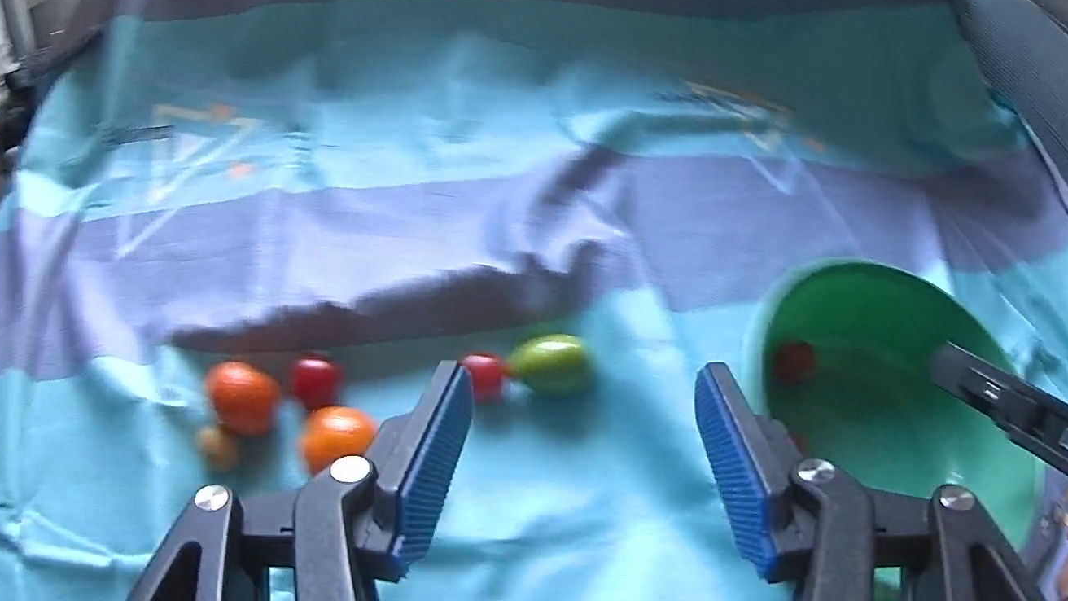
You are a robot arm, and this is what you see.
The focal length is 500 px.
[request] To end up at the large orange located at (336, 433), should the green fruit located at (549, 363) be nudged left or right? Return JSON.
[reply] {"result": "left"}
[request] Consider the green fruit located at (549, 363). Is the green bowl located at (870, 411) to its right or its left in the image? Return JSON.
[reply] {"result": "right"}
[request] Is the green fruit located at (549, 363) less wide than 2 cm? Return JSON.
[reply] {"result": false}
